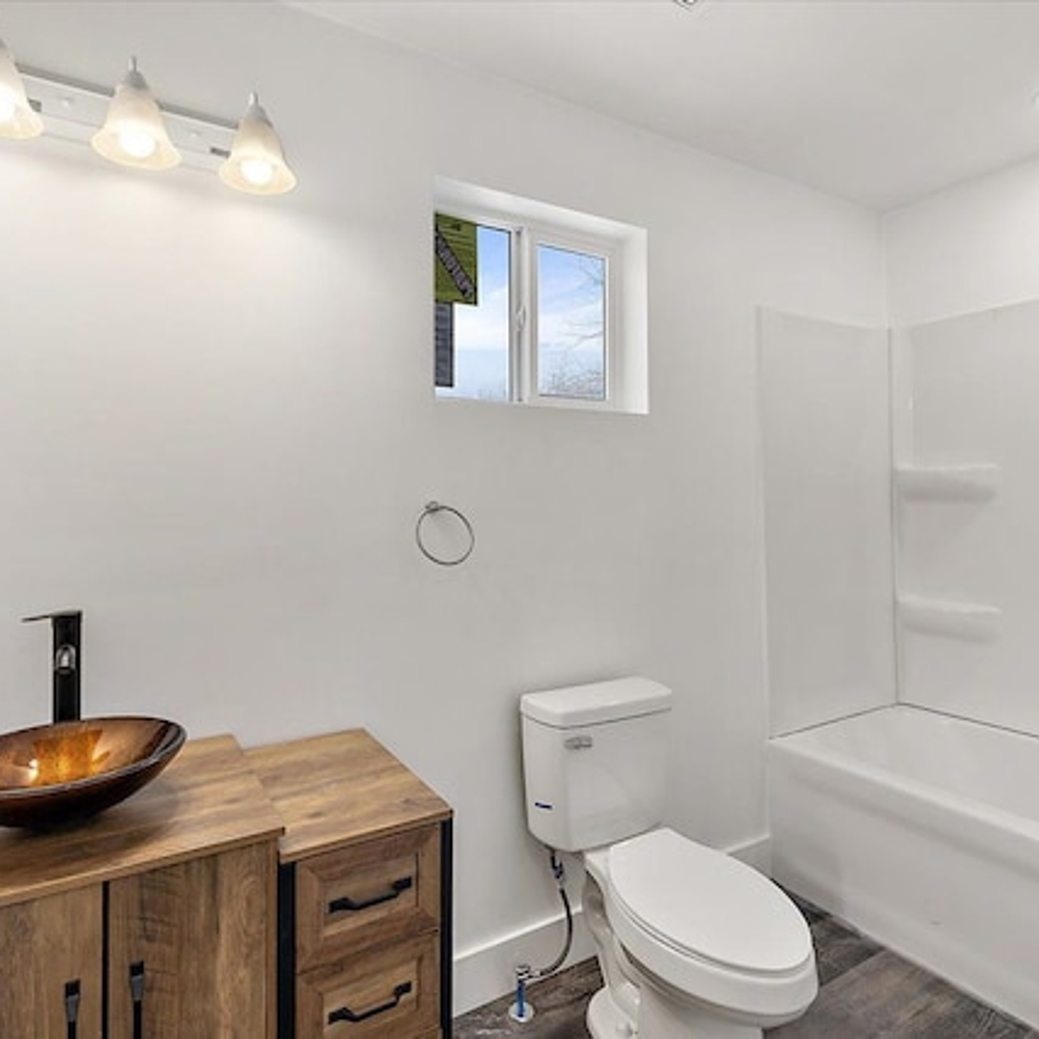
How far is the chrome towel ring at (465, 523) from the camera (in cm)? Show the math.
Opposite edges: (444, 503), (444, 568)
True size ≈ 17.7 cm
Size in pixels = 568 − 503 = 65 px
Focal length ≈ 690 px
Depth = focal length × true size ÷ size in pixels = 690 × 17.7 ÷ 65 = 187.9 cm
